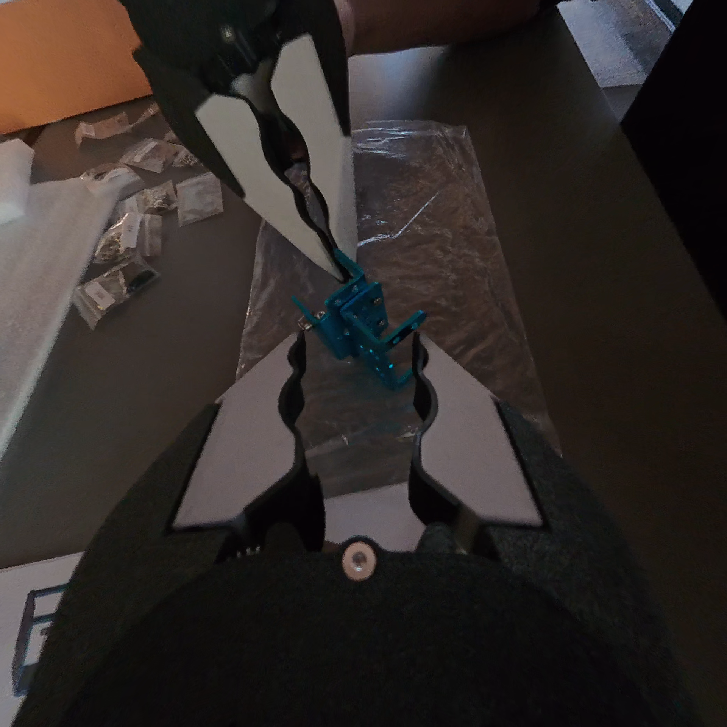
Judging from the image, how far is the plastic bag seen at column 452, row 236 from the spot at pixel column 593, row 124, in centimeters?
16.1

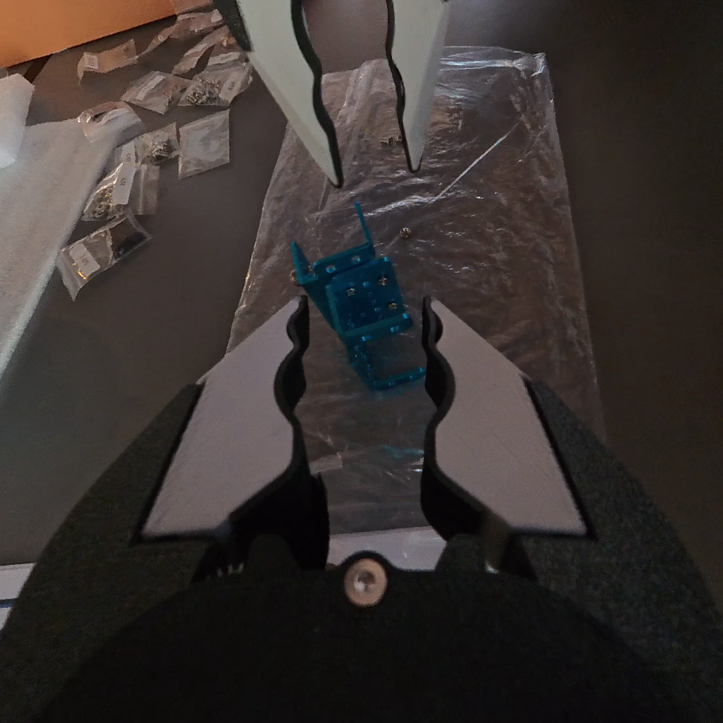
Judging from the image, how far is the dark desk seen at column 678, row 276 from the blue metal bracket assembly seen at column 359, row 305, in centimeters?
14.5

